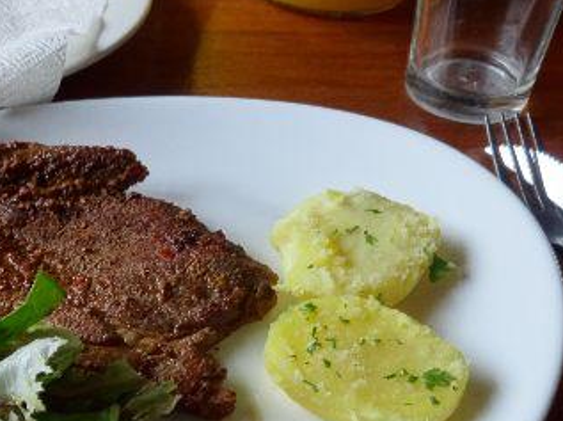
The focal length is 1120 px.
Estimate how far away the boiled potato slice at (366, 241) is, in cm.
34.6
